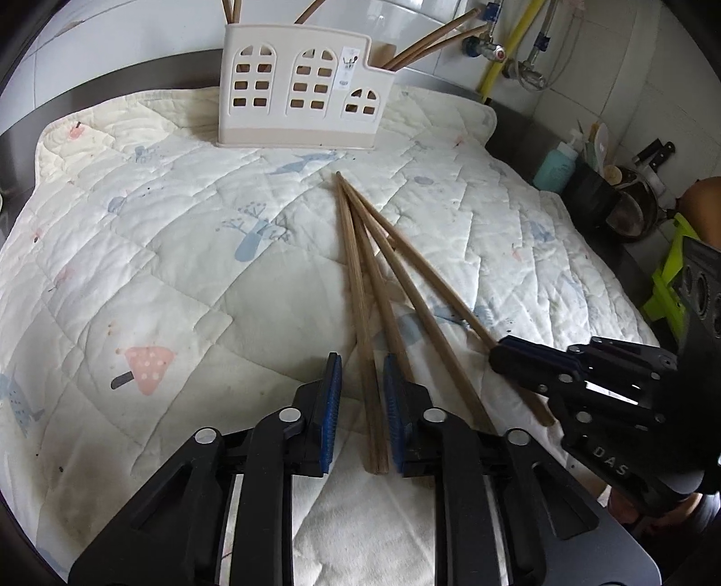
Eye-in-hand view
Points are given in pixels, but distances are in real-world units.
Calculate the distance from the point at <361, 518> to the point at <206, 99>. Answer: ~397 millimetres
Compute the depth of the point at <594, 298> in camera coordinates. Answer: ~233 millimetres
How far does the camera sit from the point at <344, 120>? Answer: ~269 millimetres
